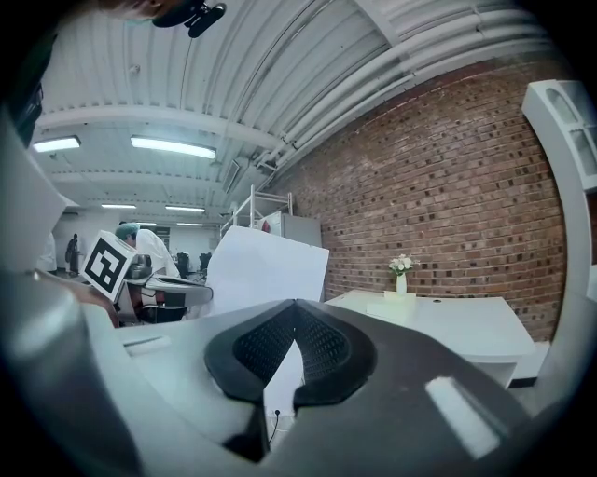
- camera-to-surface at column 373, row 197 distance: 1.17m
- straight-line distance the surface at column 373, row 197 to the surface at column 411, row 159: 0.47m
- farther target (the surface at column 186, row 224, the surface at column 411, row 159): the surface at column 186, row 224
- closer: the surface at column 258, row 111 or the surface at column 202, row 218: the surface at column 258, row 111
- the surface at column 239, row 121 depth from viewpoint: 1.60m
- the surface at column 295, row 273 z-depth: 0.24m
